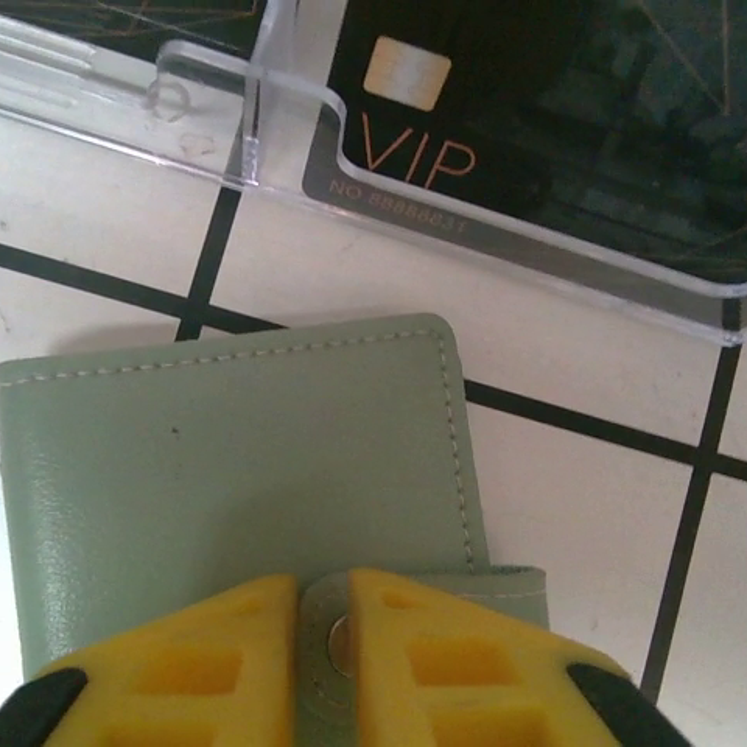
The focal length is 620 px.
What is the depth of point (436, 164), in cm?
9.8
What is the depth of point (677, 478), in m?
0.116
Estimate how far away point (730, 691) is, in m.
0.114
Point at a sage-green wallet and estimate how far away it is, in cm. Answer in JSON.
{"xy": [176, 473], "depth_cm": 9.6}
